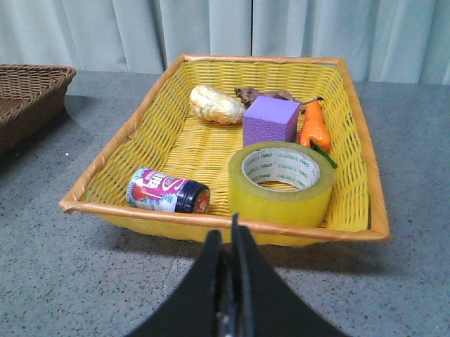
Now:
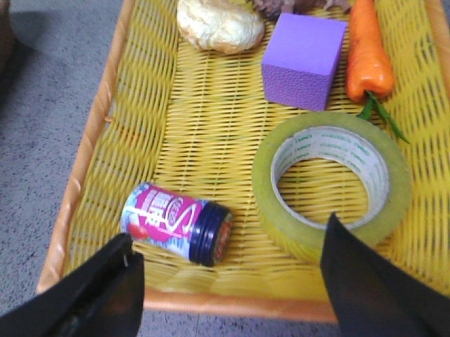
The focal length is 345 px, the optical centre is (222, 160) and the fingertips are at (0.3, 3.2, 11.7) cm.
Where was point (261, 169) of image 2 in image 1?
[235, 162]
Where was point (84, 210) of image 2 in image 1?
[102, 177]
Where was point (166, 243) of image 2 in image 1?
[159, 201]
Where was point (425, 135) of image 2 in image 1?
[348, 163]
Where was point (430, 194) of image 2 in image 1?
[349, 190]
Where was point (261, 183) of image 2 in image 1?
[234, 168]
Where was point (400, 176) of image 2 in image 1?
[327, 172]
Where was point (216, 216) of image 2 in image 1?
[198, 186]
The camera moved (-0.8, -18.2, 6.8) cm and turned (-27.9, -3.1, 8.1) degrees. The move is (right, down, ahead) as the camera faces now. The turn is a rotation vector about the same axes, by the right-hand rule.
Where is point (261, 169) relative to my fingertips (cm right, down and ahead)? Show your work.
Match in image 1: (235, 162)
Lens distortion: small
Corrected for the turn = (235, 162) rotated by (27.9, 3.1, -8.1) degrees = (244, -24)
Shift in y = -24 - 169 = -193 px
Pixels from centre = -24 - 160 = -184 px
Depth = (focal length * move down - pixels from centre * move ahead) / shift = (345 * (-18.2) - (-184) * 6.8) / (-193) = (-6279 - (-1251.2)) / (-193) = -5027.8 / (-193) = 26.1 cm
Right of the camera = (x - centre x) * depth / focal length = (261 - 222) * 26.1 / 345 = 3.0 cm
Down from the camera = (y - centre y) * depth / focal length = (169 - 160) * 26.1 / 345 = 0.7 cm
From the fingertips = (right, down, depth) - fingertips = (3.0, 0.7, 26.1) - (0.3, 3.2, 11.7) = (2.7, -2.5, 14.4) cm
Is that point where the fingertips would close? no
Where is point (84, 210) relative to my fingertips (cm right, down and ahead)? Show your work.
Match in image 1: (102, 177)
Lens distortion: small
Corrected for the turn = (102, 177) rotated by (27.9, 3.1, -8.1) degrees = (104, 18)
Shift in y = 18 - 210 = -192 px
Pixels from centre = 18 - 160 = -142 px
Depth = (focal length * move down - pixels from centre * move ahead) / shift = (345 * (-18.2) - (-142) * 6.8) / (-192) = (-6279 - (-965.6)) / (-192) = -5313.4 / (-192) = 27.7 cm
Right of the camera = (x - centre x) * depth / focal length = (84 - 222) * 27.7 / 345 = -11.1 cm
Down from the camera = (y - centre y) * depth / focal length = (210 - 160) * 27.7 / 345 = 4.0 cm
From the fingertips = (right, down, depth) - fingertips = (-11.1, 4.0, 27.7) - (0.3, 3.2, 11.7) = (-11.4, 0.8, 16.0) cm
Is that point where the fingertips would close? no
